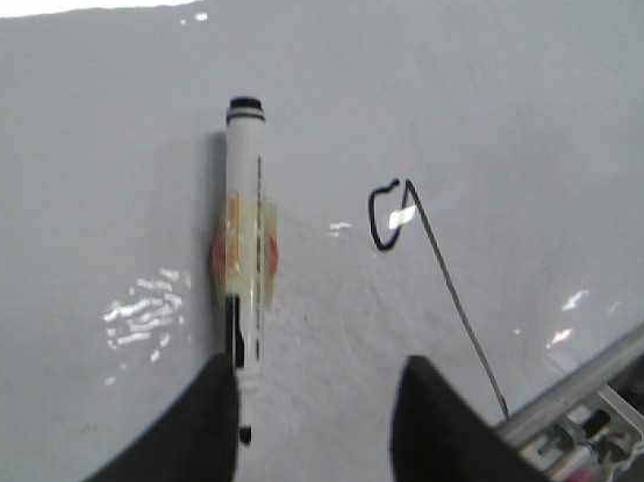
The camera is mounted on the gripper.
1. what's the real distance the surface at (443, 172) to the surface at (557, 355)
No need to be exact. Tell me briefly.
About 145 mm.
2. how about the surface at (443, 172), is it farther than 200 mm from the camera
Yep
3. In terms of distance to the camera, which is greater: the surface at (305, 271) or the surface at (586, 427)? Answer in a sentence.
The farther one is the surface at (586, 427).
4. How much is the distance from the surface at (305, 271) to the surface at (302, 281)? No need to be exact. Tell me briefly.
About 5 mm.
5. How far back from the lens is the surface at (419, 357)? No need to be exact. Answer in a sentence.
I'd say 308 mm.
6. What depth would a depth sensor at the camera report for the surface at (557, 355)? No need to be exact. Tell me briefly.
371 mm or so.
